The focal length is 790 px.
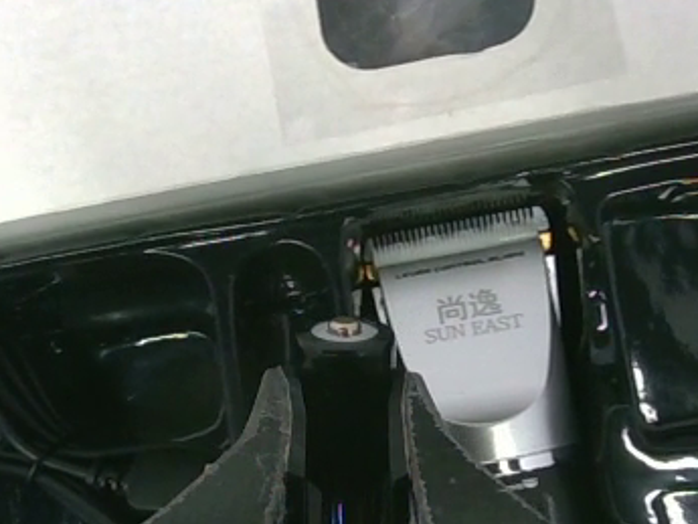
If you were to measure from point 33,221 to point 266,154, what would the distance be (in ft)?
0.18

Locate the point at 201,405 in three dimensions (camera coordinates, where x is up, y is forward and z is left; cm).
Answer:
(-3.9, 21.3, 4.0)

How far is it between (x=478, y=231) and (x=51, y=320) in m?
0.11

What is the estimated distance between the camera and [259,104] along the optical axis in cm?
16.9

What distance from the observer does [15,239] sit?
0.595 ft

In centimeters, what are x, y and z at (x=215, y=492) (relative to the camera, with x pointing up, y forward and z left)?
(-2.6, 9.0, 1.5)

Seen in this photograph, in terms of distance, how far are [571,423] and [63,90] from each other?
5.18 inches

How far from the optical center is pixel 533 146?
0.560 feet

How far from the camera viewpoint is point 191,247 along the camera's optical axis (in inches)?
6.96

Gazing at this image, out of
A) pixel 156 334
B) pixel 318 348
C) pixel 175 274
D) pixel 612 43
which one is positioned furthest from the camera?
pixel 156 334

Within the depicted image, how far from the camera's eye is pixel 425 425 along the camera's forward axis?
11.5cm

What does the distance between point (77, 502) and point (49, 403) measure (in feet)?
0.09

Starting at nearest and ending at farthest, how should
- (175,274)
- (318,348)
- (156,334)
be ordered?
(318,348), (175,274), (156,334)

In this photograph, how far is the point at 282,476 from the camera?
95mm

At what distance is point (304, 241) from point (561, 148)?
6.0 centimetres

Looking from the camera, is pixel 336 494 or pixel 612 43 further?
pixel 612 43

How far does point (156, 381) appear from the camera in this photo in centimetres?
21.6

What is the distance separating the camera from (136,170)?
171mm

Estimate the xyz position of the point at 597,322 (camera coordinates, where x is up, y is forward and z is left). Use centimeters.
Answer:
(-1.3, 17.0, -5.4)

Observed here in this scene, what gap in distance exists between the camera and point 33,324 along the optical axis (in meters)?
0.20

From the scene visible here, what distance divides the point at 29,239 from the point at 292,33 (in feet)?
0.25

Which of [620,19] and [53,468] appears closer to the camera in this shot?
[620,19]
